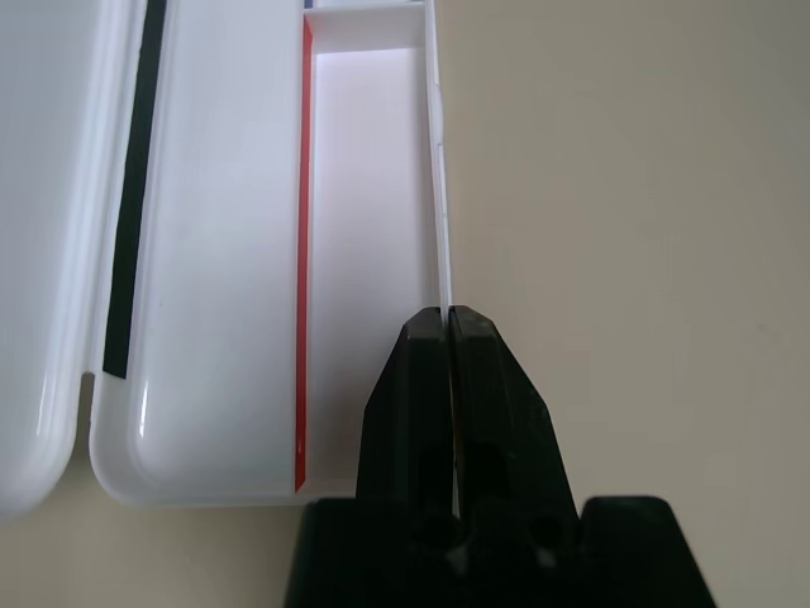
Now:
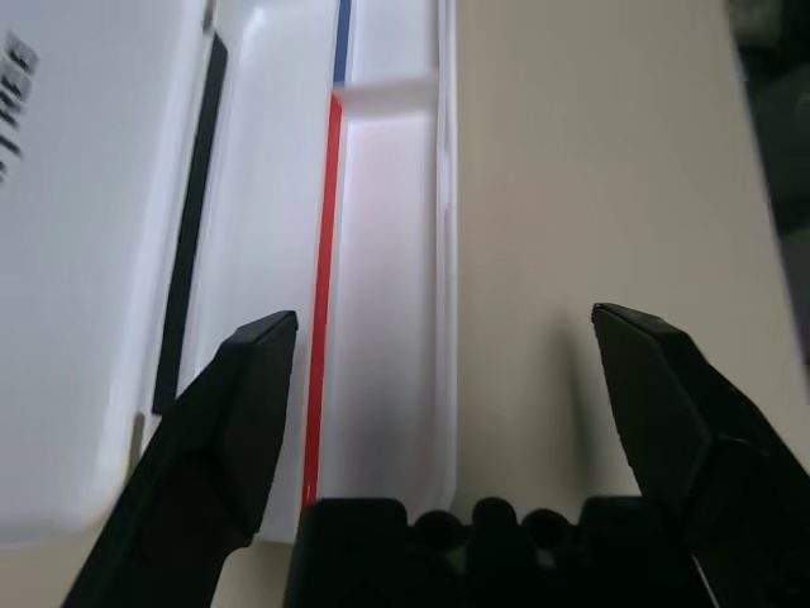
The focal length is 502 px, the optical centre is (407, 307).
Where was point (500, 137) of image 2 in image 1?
[495, 72]
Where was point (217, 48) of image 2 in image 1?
out of view
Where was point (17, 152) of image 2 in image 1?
out of view
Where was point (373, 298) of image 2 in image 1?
[357, 249]
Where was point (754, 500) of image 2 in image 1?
on the gripper
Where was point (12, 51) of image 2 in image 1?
out of view
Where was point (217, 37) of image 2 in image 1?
out of view
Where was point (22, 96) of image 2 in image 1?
out of view
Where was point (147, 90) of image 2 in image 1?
out of view
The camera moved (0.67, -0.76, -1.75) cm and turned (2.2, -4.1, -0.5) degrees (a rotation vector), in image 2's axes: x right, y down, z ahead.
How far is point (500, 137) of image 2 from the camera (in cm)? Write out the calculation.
In image 1: (495, 72)
Lens distortion: small
Corrected for the turn = (495, 72) rotated by (-2.2, 4.1, 0.5) degrees = (533, 93)
Shift in y = 93 − 137 = -44 px
Pixels from centre = 93 − 307 = -214 px
Depth = (focal length × move down − pixels from centre × move ahead) / shift = (502 × (-0.76) − (-214) × (-1.75)) / (-44) = (-381.52 − 374.5) / (-44) = -756.02 / (-44) = 17.2 cm
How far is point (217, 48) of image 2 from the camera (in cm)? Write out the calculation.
In image 1: out of view, so can't triangulate
Estimated depth ≈ 18.3 cm
